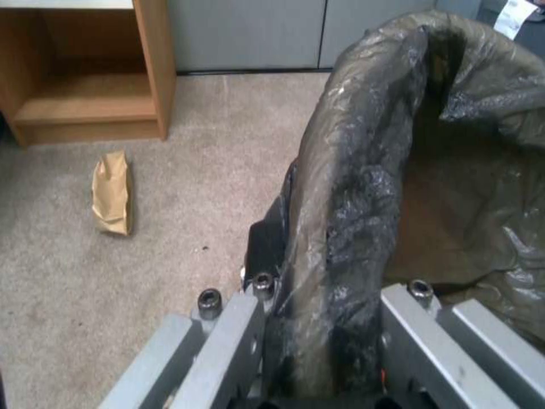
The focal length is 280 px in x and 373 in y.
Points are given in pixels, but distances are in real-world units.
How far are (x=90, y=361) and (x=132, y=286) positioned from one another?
130 mm

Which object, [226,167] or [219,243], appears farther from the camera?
[226,167]

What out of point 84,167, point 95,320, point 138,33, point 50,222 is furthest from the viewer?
point 138,33

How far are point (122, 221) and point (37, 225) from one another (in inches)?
8.33

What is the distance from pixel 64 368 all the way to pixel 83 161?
46.8 centimetres

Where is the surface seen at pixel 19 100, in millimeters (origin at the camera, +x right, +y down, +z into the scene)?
(-733, -230, 803)

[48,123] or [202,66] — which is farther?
[202,66]

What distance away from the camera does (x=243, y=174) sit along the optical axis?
2.726 ft

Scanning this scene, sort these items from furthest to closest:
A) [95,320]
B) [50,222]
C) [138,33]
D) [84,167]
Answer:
1. [138,33]
2. [84,167]
3. [50,222]
4. [95,320]

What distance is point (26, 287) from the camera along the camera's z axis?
0.591 m

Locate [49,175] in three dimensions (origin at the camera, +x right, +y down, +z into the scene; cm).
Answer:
(-61.7, -6.6, 76.6)

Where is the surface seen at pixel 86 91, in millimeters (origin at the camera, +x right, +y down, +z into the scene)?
(-597, -277, 888)

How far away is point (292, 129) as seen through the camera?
0.973 m

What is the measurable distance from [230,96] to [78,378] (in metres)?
0.798

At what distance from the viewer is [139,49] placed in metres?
1.037

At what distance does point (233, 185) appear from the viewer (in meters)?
0.803

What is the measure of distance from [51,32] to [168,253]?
797 millimetres

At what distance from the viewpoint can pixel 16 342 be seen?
1.741 ft

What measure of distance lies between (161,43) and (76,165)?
0.368m

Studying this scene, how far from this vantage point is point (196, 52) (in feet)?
3.552

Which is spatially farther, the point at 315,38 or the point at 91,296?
the point at 315,38

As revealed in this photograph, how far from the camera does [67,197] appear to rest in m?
0.732

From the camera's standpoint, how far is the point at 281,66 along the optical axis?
1159mm
